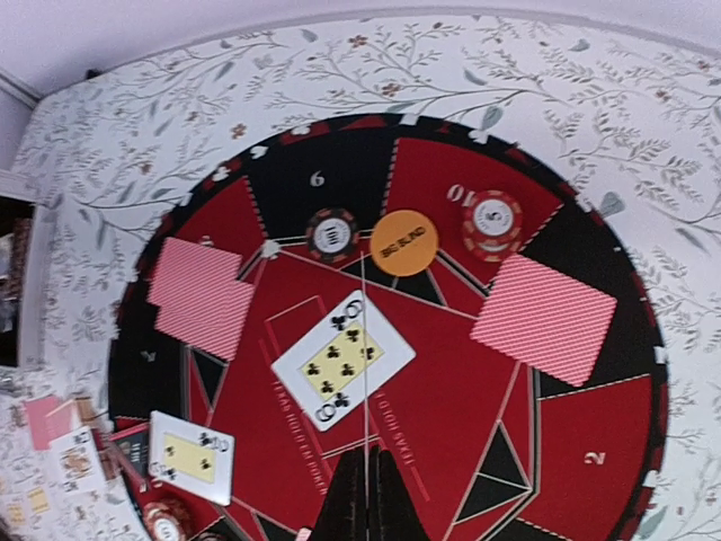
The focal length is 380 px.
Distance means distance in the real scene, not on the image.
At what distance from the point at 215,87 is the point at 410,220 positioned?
26.3cm

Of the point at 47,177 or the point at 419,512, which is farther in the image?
the point at 47,177

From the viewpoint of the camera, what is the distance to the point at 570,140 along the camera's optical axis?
26.7cm

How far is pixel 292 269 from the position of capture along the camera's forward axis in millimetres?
290

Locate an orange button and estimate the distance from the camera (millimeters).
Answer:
[403, 242], 272 millimeters

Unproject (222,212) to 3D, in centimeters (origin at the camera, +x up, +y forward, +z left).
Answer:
(4.8, 31.7, 12.2)

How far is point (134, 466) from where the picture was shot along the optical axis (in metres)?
0.28

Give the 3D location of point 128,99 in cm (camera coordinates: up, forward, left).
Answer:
(21.5, 39.6, 29.8)

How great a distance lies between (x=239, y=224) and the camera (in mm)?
310

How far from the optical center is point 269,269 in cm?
29.4

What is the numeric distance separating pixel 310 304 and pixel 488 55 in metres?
0.27

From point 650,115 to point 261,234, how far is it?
1.168 ft

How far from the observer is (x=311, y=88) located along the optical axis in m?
0.33

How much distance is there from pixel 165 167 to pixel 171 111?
75 millimetres

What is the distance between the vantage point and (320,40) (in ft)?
1.13

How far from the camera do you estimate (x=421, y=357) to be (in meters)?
0.26

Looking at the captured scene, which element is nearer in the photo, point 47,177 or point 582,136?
point 582,136

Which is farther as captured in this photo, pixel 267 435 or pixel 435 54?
pixel 435 54
